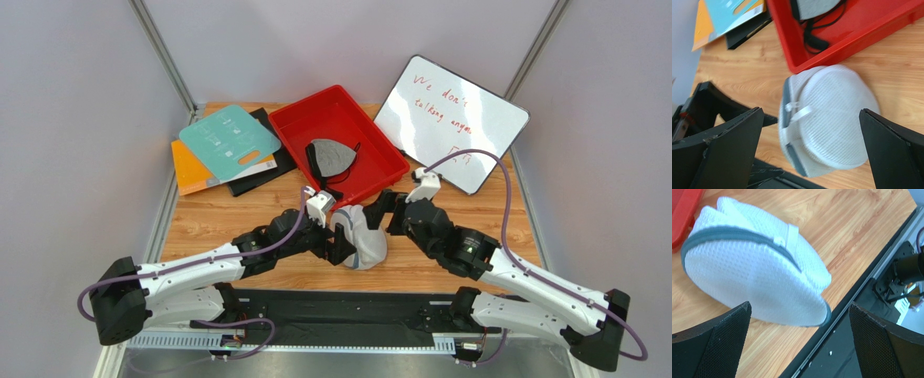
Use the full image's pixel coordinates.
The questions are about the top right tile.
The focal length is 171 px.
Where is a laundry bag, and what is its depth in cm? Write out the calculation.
Location: (830, 129)
Endpoints: (816, 66), (839, 169)
Size in pixels = √((839 - 816)² + (169 - 66)²) = 106 px
Actual size ≈ 16.5 cm
Distance = focal length · actual size / size in pixels = 171 · 16.5 / 106 = 26.6 cm
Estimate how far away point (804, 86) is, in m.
0.265
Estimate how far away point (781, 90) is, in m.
0.432
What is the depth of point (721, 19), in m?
0.562
